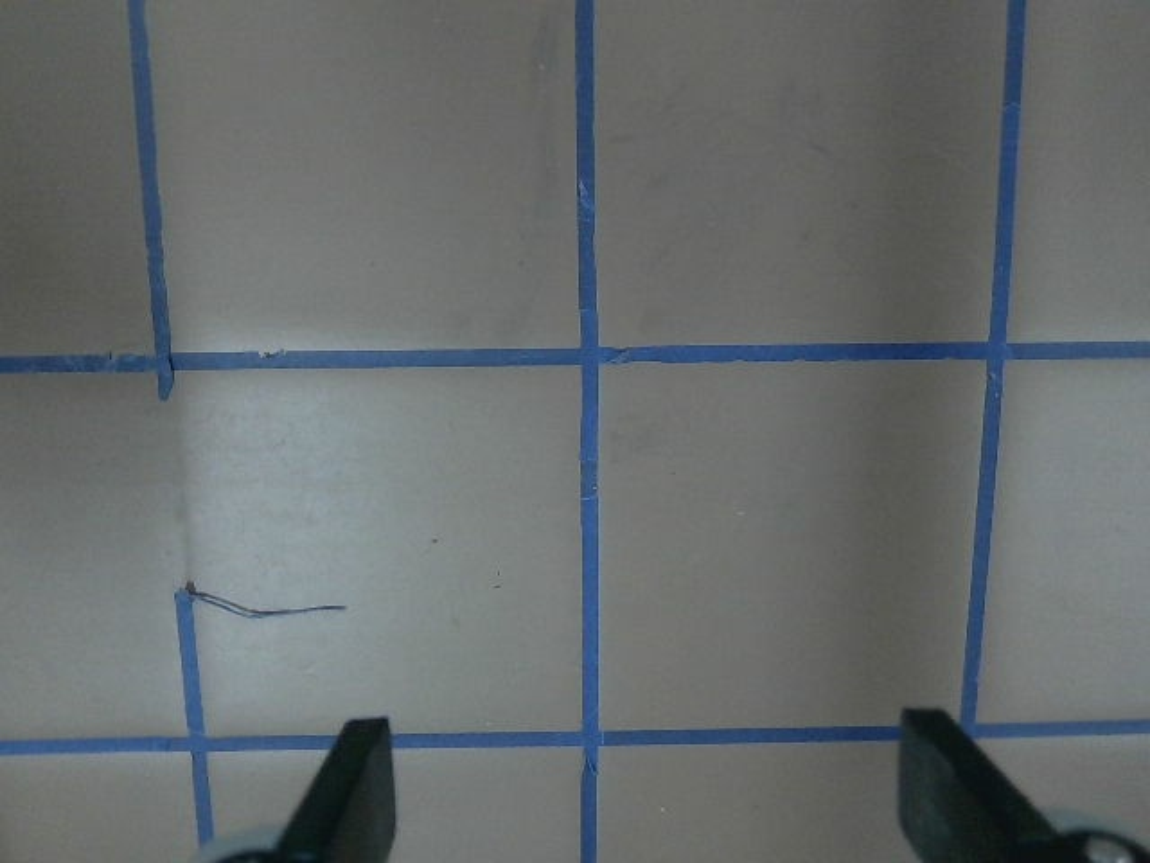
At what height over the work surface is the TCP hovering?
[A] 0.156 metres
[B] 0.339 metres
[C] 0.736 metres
[B]
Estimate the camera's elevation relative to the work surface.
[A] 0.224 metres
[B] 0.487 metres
[B]
